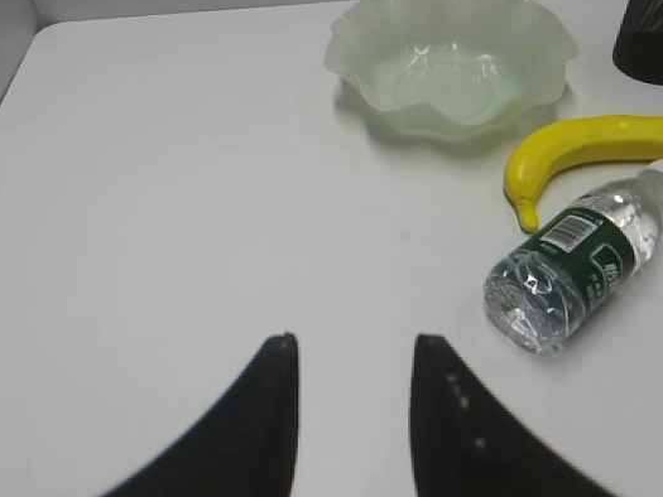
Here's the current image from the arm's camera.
The distance from the camera to the spot at [552, 440] is 0.36 m.
From the plate at [447, 59] to the spot at [114, 495] it is 0.59 m.
In terms of distance to the camera, between the spot at [374, 86] and the spot at [441, 482] the larger belongs to the spot at [374, 86].
Between the spot at [460, 72] and the spot at [447, 496], the one more in the foreground is the spot at [447, 496].
Relative to the camera, the plate at [447, 59] sits at a depth of 0.61 m.
distance from the spot at [441, 482] to the spot at [147, 223] is roughly 0.43 m
